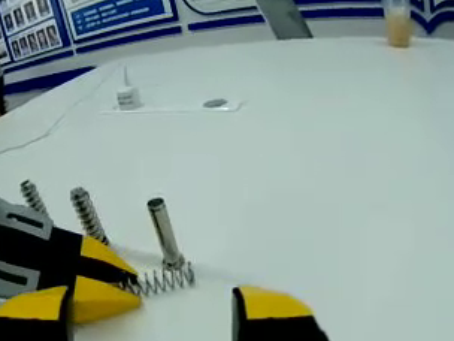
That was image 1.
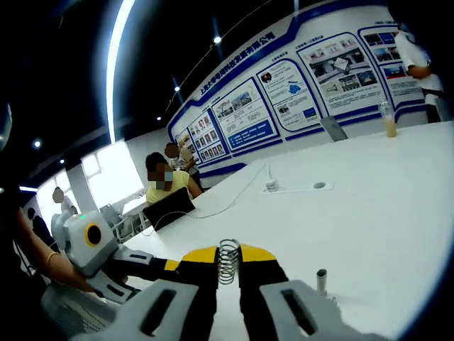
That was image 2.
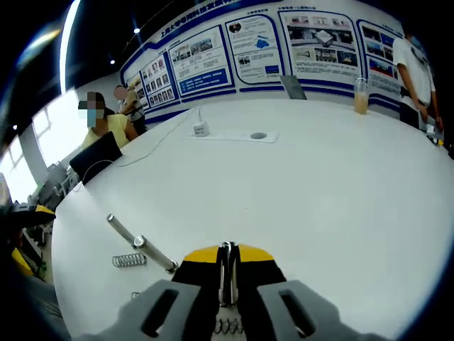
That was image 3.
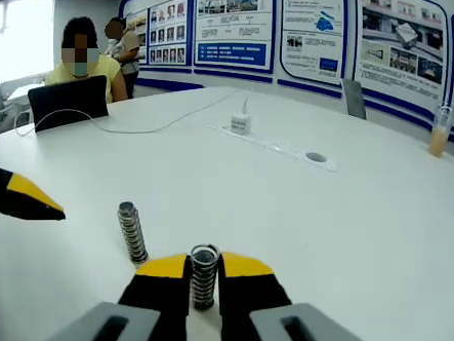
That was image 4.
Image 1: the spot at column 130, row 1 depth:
2.22 m.
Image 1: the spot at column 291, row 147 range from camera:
0.36 m.
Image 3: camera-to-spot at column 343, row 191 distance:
0.16 m.
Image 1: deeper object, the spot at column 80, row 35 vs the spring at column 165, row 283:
The spot at column 80, row 35.
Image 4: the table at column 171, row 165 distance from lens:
0.32 m.
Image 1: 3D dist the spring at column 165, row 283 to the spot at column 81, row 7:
2.96 m.
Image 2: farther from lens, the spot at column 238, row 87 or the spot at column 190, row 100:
The spot at column 190, row 100.
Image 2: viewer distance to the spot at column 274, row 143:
2.36 m.
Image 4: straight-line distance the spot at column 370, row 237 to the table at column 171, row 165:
0.29 m.
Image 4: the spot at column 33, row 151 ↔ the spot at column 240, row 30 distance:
2.43 m.
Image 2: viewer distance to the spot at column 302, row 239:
0.24 m.
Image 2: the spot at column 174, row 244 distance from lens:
0.42 m.
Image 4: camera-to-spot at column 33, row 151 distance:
0.31 m.
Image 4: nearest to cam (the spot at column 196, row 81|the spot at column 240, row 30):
The spot at column 240, row 30.
